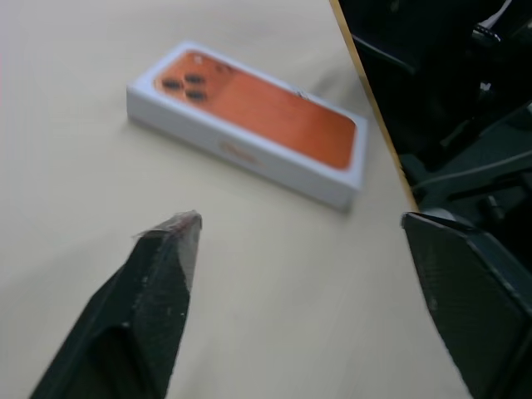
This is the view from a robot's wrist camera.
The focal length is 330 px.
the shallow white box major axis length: 160 mm
